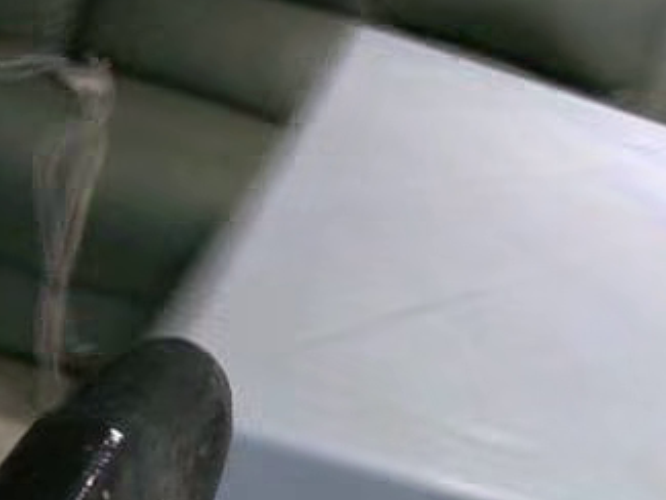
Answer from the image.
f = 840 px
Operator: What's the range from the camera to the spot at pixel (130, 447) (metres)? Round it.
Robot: 0.07m
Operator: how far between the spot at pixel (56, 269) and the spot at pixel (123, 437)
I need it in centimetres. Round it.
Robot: 112cm
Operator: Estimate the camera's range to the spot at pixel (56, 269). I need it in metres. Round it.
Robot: 1.14m
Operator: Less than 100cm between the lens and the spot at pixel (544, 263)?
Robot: Yep
